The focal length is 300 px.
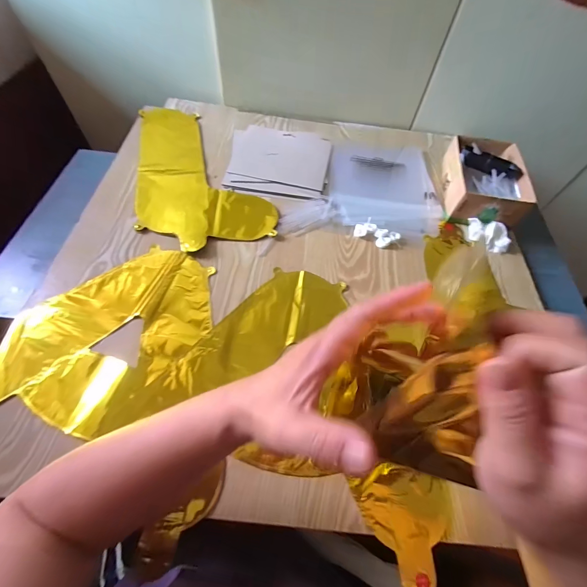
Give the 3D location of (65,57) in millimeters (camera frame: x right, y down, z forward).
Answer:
(-633, -656, 843)

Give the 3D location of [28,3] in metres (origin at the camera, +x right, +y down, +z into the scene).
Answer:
(-0.644, -0.704, 0.736)

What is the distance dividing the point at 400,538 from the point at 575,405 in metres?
0.29

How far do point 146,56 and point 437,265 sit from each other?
1.13m

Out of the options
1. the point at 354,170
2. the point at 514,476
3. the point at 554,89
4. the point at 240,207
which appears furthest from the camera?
the point at 554,89

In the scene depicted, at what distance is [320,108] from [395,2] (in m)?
0.23

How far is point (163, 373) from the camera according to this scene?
1.324 feet

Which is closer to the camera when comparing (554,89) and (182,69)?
(554,89)

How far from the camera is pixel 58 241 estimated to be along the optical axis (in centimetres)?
54.3

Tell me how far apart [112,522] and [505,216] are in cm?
69.4

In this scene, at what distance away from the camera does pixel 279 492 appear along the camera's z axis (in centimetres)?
34.5

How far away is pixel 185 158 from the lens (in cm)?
63.8

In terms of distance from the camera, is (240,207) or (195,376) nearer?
(195,376)

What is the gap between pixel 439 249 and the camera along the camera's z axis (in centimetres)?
54.2

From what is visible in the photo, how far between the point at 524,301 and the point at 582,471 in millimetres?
453

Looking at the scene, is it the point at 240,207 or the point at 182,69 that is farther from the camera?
the point at 182,69

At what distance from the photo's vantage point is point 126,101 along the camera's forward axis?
3.360ft

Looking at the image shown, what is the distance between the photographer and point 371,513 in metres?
0.34

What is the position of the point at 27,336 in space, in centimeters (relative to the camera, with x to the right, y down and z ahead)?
(-36.4, 5.9, 41.5)

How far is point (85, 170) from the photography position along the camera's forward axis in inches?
26.00

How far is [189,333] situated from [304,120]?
62.2cm

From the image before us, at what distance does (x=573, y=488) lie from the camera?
0.13 meters

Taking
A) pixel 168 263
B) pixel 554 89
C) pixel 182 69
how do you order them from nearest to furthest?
1. pixel 168 263
2. pixel 554 89
3. pixel 182 69
